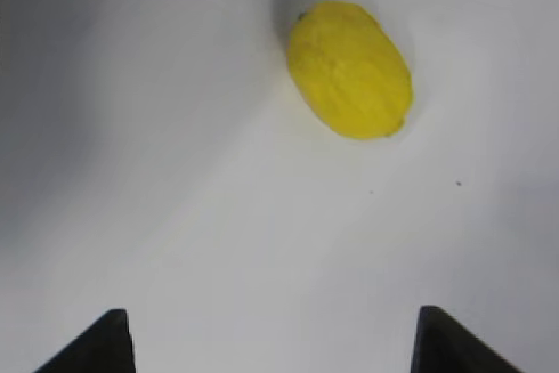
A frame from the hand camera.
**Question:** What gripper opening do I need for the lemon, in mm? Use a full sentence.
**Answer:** The real width of the lemon is roughly 45 mm.

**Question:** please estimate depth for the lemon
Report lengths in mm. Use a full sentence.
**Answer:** Relative to the camera, the lemon sits at a depth of 238 mm.

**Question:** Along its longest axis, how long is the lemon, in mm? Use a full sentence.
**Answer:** In real life, the lemon is about 66 mm long.

